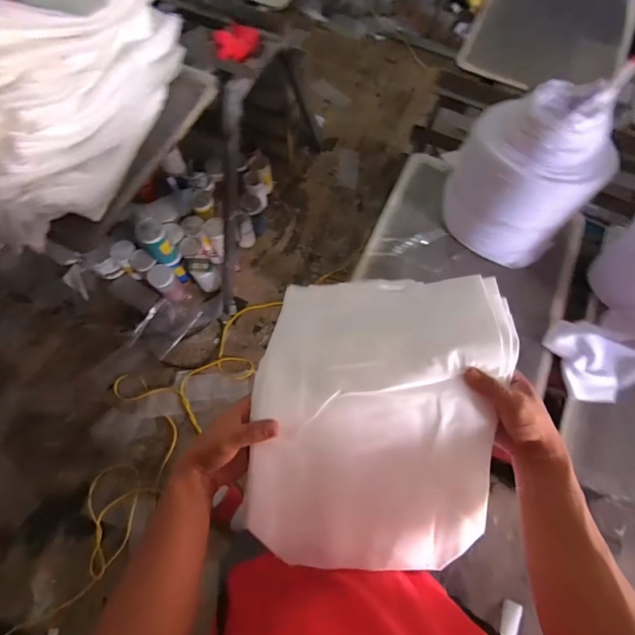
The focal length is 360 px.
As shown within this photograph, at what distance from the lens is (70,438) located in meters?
1.33

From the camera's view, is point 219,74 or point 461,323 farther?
point 219,74

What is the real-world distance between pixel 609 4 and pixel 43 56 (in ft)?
4.62

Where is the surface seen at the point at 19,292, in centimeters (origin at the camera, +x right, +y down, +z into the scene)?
(-125.8, -10.4, 150.8)

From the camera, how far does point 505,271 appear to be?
2.424ft

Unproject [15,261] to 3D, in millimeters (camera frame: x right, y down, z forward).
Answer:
(-1269, -236, 1503)

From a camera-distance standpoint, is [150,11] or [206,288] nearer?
[150,11]

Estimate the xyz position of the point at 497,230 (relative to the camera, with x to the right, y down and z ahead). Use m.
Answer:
(0.336, -0.163, 0.669)

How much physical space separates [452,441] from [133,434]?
4.291 ft

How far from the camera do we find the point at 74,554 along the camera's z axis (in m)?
1.26

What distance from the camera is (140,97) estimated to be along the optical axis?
0.79 metres

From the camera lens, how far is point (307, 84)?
2.03 m

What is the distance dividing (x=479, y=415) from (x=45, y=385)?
1734mm

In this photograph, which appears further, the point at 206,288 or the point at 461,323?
the point at 206,288

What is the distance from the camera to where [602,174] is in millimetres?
574

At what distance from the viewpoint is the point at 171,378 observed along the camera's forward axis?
145.2 centimetres

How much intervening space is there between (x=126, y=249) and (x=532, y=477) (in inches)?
61.70

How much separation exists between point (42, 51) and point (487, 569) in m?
1.75

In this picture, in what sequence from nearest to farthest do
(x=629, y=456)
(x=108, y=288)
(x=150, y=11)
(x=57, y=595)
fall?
(x=629, y=456) < (x=150, y=11) < (x=57, y=595) < (x=108, y=288)

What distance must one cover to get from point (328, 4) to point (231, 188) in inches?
71.42

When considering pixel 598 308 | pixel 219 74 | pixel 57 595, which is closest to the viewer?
pixel 598 308

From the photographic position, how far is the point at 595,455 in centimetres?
62.4

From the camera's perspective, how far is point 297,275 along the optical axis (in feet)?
5.47
